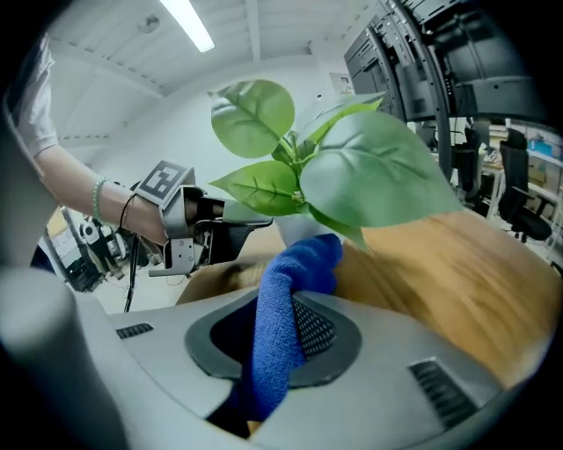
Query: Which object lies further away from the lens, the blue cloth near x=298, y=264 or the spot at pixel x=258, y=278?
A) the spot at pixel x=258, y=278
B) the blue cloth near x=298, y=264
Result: A
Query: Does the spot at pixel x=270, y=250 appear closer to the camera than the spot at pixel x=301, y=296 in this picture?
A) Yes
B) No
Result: B
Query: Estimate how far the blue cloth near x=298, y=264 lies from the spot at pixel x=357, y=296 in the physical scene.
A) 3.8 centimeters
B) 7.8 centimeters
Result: B
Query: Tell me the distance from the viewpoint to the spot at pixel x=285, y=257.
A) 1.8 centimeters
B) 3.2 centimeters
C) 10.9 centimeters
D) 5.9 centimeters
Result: C
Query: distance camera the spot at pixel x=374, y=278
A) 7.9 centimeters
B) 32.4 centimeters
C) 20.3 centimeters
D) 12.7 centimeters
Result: D
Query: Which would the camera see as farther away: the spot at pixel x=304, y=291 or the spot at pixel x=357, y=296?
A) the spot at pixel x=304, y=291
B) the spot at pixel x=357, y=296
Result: B
